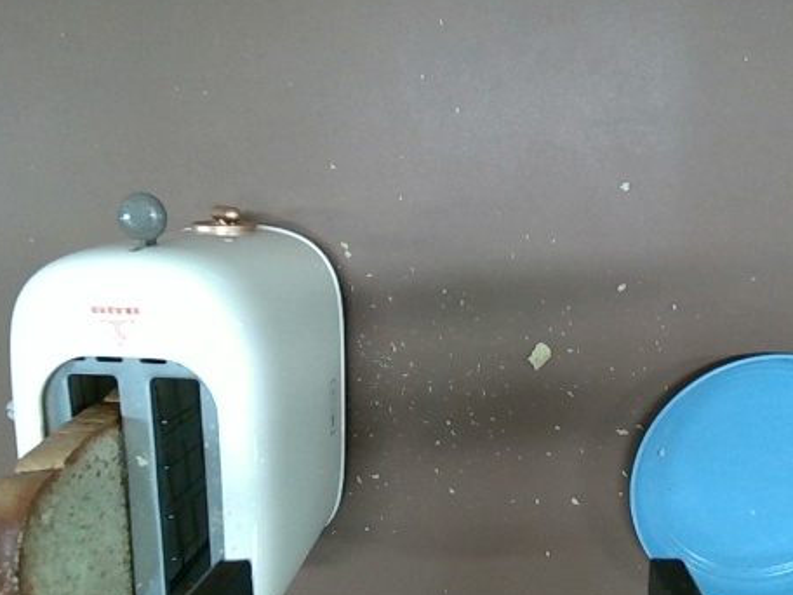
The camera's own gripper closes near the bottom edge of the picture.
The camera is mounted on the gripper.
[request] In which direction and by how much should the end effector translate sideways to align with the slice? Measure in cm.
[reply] 18.2 cm left.
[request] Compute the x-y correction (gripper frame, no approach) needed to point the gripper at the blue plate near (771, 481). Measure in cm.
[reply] 21.3 cm right and 8.6 cm down.
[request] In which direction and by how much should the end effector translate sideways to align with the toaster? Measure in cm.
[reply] 12.7 cm left.
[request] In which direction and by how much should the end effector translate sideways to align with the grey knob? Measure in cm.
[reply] 16.5 cm left.
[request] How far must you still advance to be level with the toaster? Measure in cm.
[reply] About 16.2 cm.
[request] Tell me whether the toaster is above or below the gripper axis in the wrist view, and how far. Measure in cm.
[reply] 4.7 cm up.
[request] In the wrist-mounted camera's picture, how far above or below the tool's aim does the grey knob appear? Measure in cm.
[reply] 9.8 cm up.
